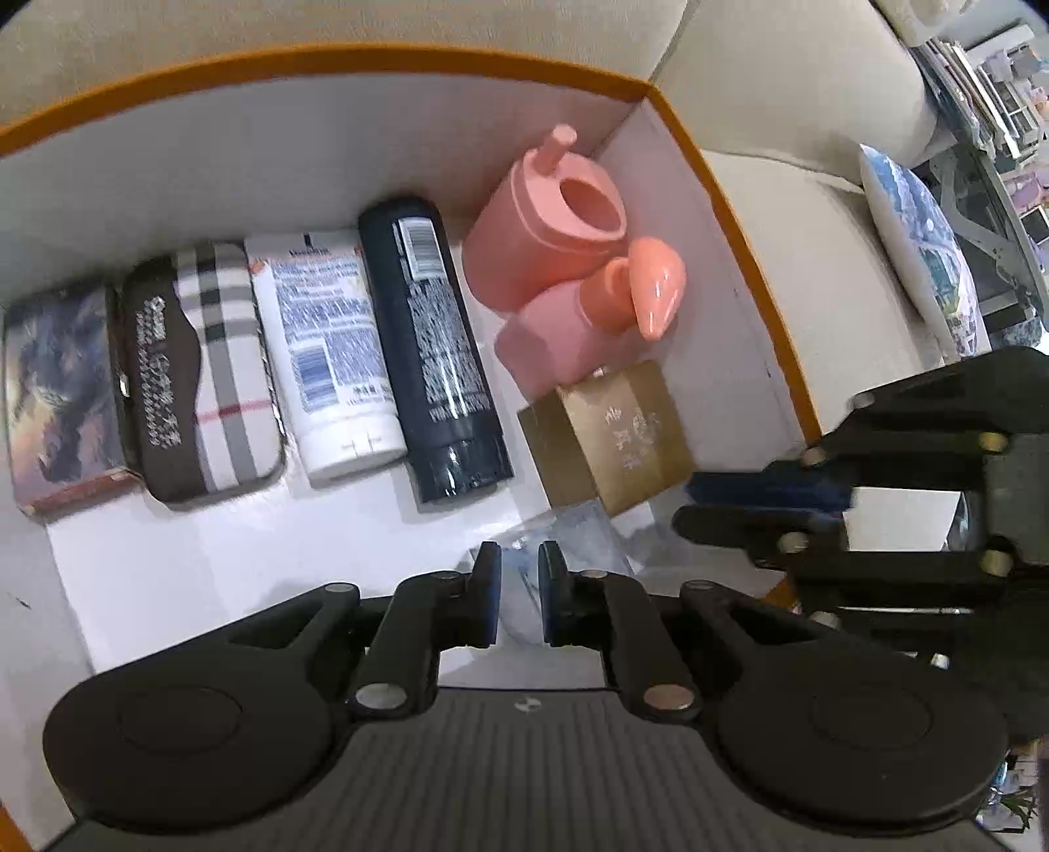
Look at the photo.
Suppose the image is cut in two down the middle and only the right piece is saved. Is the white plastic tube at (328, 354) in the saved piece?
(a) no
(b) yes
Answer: (a) no
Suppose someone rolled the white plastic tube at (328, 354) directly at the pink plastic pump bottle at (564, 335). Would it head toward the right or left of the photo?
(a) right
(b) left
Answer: (a) right
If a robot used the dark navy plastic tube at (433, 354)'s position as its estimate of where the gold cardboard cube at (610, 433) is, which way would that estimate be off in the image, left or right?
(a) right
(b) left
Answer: (b) left
